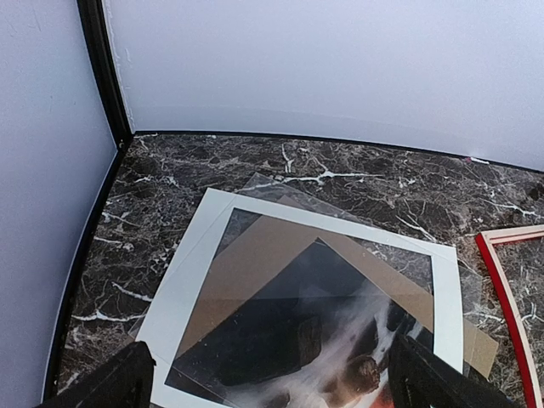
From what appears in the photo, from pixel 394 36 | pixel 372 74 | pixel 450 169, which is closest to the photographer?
pixel 394 36

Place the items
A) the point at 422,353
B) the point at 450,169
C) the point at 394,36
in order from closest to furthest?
1. the point at 422,353
2. the point at 394,36
3. the point at 450,169

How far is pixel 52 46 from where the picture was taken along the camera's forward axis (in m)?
0.280

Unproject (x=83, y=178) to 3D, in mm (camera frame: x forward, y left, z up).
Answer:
(411, 294, 43)

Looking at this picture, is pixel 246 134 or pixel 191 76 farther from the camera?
pixel 246 134

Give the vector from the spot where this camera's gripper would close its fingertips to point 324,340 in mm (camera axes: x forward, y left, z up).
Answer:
(214, -66, -101)

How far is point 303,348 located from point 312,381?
4.1 cm

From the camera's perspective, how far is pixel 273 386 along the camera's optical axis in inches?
10.69

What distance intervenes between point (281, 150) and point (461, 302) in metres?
0.385

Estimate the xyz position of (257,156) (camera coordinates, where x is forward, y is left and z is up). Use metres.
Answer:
(0.489, 0.011, 0.082)

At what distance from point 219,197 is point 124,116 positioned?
26.4cm

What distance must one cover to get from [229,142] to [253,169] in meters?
0.080

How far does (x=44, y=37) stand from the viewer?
10.20 inches

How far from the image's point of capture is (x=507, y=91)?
0.433m

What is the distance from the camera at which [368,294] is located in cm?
34.5

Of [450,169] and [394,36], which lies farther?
[450,169]

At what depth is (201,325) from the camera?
12.20 inches

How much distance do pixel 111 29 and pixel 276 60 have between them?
283mm

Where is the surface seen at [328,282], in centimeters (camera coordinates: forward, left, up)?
(35.4, -8.1, -9.8)

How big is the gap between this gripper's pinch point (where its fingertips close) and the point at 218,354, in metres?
0.232

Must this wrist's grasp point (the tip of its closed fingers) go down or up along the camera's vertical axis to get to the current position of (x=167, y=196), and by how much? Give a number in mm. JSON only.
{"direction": "up", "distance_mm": 67}

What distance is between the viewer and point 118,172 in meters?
0.447

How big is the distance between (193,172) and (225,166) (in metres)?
0.053

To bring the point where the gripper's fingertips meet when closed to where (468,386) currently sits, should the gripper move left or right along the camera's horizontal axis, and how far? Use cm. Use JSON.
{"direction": "right", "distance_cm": 5.0}

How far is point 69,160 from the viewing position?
366 mm

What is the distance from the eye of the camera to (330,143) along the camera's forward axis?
528mm

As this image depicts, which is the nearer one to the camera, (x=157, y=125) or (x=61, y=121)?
(x=61, y=121)
